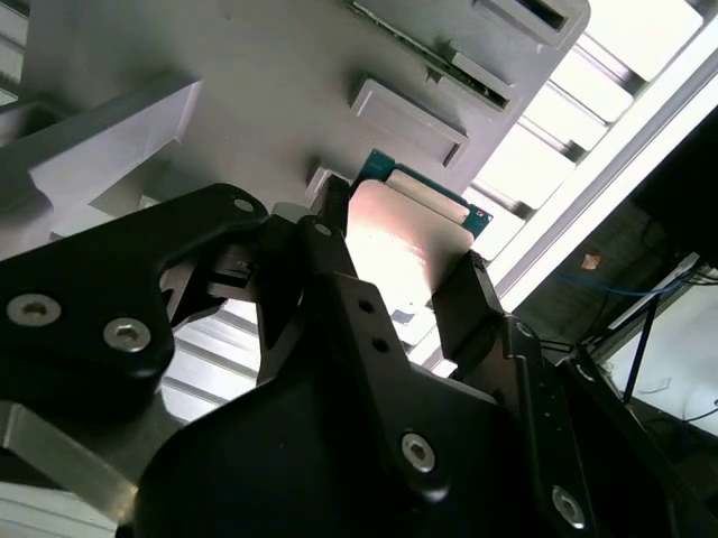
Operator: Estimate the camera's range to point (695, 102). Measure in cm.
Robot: About 21.6 cm.
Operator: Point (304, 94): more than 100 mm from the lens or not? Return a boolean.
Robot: True
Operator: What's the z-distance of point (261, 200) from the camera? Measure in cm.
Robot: About 24.1 cm.
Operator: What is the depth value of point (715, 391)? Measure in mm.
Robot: About 1300 mm.
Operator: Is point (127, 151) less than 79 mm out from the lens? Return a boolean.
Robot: False
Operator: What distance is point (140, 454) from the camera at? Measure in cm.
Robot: About 6.1 cm.
